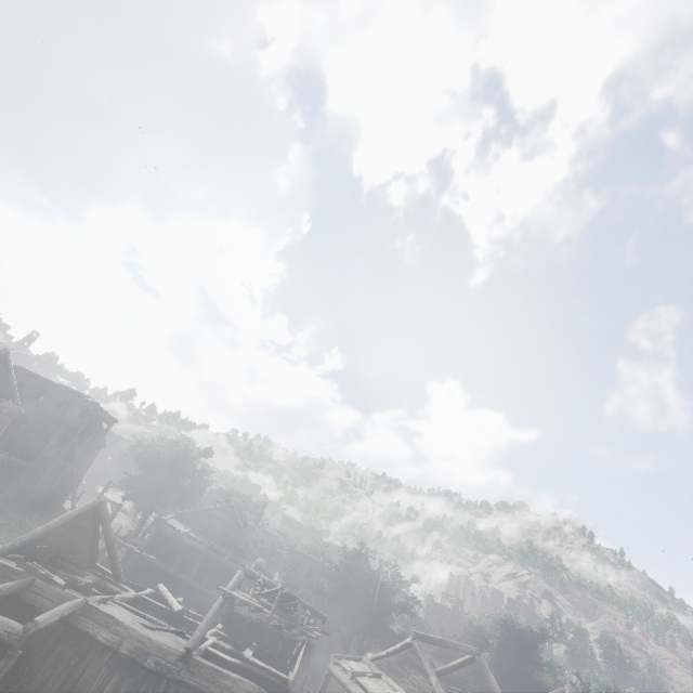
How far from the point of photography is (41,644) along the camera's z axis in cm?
1284

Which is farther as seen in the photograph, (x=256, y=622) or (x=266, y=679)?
(x=256, y=622)

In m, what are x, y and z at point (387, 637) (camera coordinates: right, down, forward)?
(3.72, 26.60, 31.70)

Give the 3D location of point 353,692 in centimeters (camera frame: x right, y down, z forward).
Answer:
(39, 1927, 1930)

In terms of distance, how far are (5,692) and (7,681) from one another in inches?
40.3

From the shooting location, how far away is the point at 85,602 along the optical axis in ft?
45.2

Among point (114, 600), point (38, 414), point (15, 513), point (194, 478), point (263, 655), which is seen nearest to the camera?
point (114, 600)

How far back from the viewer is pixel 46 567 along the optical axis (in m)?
15.4

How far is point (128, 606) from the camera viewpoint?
1573 centimetres

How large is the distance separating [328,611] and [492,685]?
1701cm

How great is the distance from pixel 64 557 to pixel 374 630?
26609 mm

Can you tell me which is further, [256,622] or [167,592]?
[167,592]

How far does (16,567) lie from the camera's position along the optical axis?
46.5 ft

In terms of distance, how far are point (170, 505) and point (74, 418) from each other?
13641 mm

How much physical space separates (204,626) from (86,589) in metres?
5.24

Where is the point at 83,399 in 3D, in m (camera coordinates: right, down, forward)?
(-24.53, 4.91, 32.38)

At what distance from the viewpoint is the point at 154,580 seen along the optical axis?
28969 mm

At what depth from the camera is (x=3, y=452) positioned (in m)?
25.9

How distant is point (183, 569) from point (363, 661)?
16785 millimetres

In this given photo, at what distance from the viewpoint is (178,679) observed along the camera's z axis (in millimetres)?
12789

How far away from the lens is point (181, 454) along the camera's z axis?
43062 mm

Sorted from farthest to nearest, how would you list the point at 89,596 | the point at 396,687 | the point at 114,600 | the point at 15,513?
the point at 15,513 → the point at 396,687 → the point at 114,600 → the point at 89,596

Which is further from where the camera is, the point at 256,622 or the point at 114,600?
the point at 256,622
